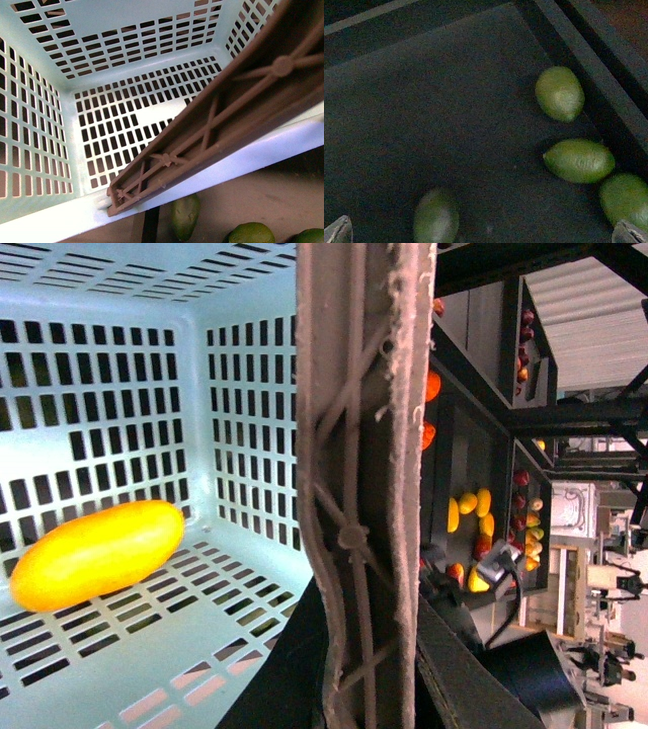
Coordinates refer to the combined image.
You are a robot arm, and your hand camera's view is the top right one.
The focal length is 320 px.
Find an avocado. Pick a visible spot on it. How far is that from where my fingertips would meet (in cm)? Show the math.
Where the fingertips would meet: at (481, 230), depth: about 10.0 cm
Avocado: at (559, 93), depth: about 43.2 cm
Ahead = object depth - fingertip depth = 43.2 - 10.0 = 33.2 cm
Right of the fingertips: about 13.3 cm
Down from the fingertips: about -11.1 cm
Distance = sqrt(ahead^2 + right^2 + down^2) = sqrt(33.2^2 + 13.3^2 + (-11.1)^2) = 37.4 cm
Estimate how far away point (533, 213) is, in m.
0.410
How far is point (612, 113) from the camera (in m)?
0.385
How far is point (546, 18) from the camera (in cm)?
49.4
